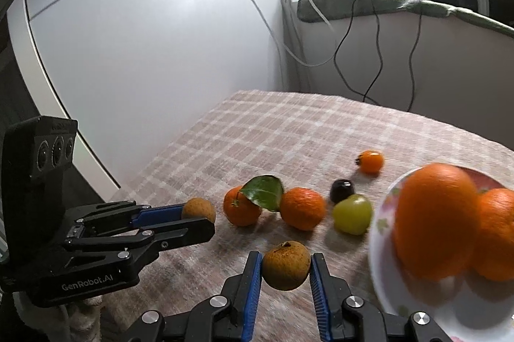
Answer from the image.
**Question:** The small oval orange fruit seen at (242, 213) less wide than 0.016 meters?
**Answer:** No.

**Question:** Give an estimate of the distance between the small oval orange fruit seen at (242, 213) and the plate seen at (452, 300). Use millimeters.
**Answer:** 191 millimeters.

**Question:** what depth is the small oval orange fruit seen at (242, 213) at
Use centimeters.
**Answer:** 19.6 centimeters.

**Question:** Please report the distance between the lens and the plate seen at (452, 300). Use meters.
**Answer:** 0.121 meters.

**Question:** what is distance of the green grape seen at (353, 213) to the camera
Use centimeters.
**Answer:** 17.4 centimeters.

